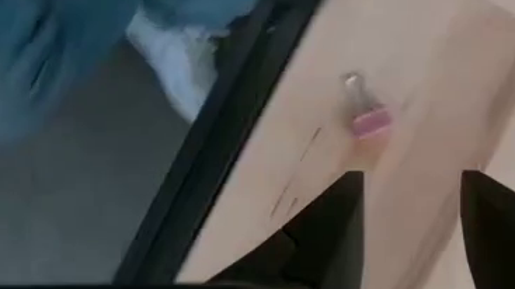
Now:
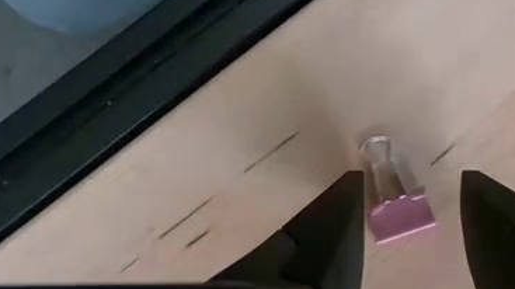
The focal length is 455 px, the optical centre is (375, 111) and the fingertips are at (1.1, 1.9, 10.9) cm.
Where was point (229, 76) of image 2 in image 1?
[272, 107]
